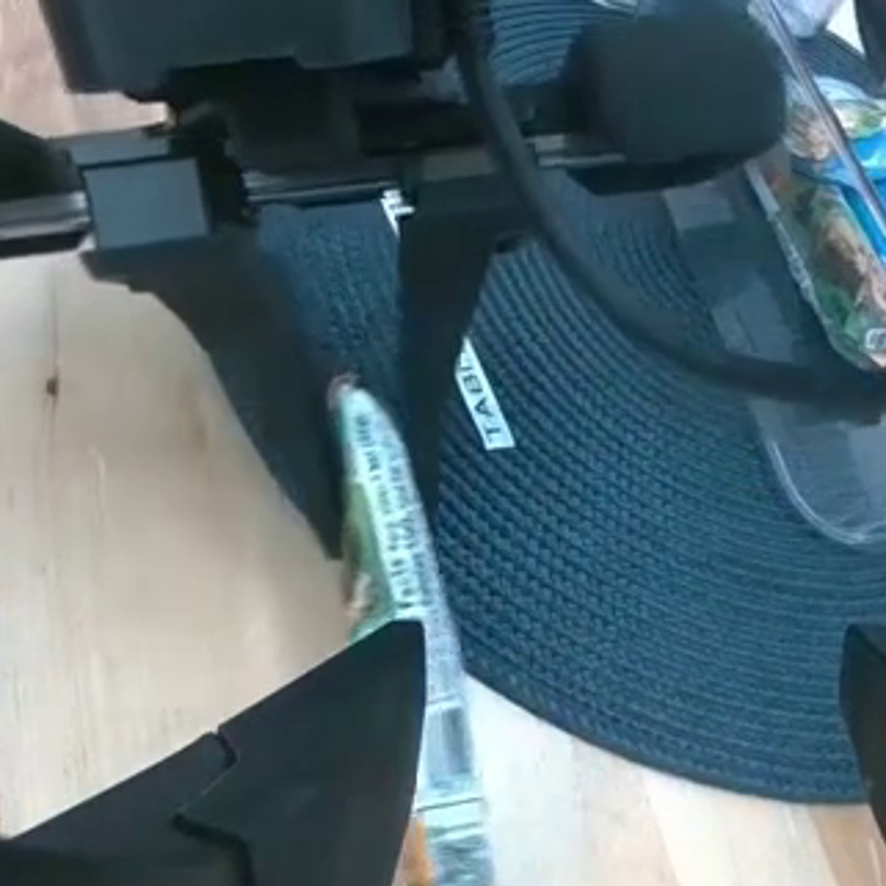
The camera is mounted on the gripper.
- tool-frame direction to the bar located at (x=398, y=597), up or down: down
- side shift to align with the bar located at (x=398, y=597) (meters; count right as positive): -0.040
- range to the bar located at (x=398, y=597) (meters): 0.173
